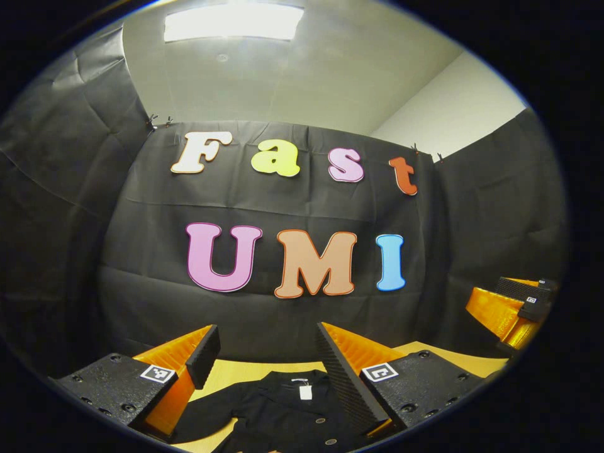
Depth comparison of the surface at 339,121 and the tan table located at 243,371: the farther is the surface at 339,121.
Depth comparison of the surface at 277,224 and the black cloth wall located at 255,314: the farther is the surface at 277,224.
Depth comparison of the surface at 314,97 and the surface at 157,248: the farther is the surface at 314,97.
